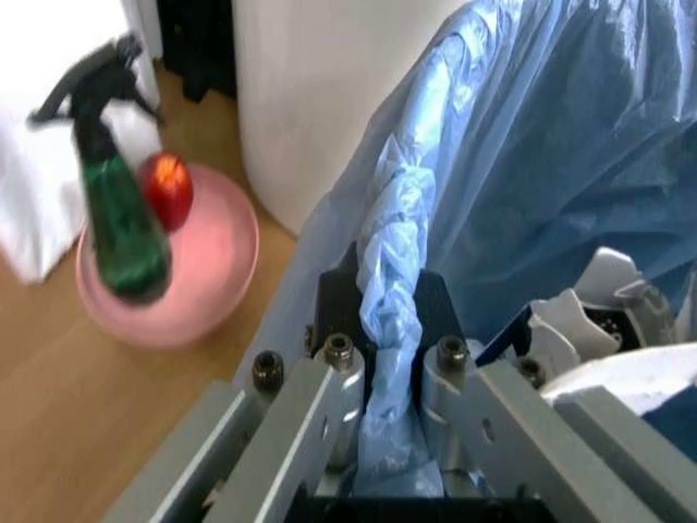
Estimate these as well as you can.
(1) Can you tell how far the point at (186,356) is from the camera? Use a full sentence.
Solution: The camera is separated from the point at (186,356) by 43.1 cm.
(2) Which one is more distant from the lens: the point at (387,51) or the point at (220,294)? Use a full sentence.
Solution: Between the point at (387,51) and the point at (220,294), the greater distance from the camera belongs to the point at (220,294).
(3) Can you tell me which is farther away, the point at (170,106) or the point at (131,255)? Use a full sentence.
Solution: Of the point at (170,106) and the point at (131,255), the one with the larger depth is the point at (170,106).
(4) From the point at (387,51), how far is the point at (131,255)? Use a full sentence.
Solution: The segment joining the point at (387,51) and the point at (131,255) has a length of 32.4 cm.
